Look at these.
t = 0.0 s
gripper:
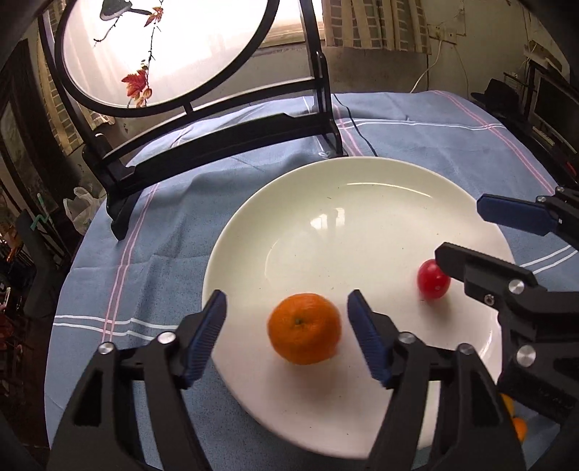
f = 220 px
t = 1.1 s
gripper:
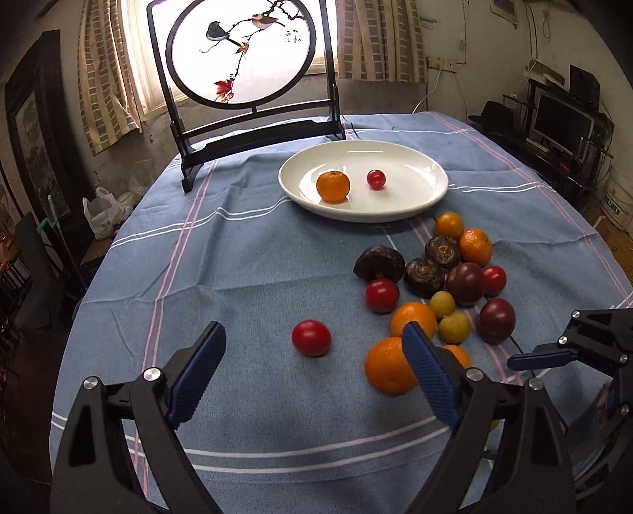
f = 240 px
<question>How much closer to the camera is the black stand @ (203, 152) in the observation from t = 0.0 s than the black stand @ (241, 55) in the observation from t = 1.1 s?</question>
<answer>5.7cm.</answer>
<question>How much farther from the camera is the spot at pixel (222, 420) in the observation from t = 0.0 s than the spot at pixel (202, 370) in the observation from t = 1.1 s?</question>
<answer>3.3cm.</answer>
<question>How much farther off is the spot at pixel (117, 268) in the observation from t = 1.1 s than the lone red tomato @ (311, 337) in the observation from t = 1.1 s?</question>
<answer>10.6cm.</answer>
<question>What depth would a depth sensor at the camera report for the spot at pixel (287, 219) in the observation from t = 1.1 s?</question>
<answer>30.7cm.</answer>
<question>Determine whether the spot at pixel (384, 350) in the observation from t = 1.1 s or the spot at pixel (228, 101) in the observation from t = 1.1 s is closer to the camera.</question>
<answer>The spot at pixel (384, 350) in the observation from t = 1.1 s.</answer>
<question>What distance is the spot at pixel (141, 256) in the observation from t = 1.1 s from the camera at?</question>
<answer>29.8cm.</answer>
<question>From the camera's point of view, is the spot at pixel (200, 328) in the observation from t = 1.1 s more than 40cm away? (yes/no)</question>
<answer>No.</answer>
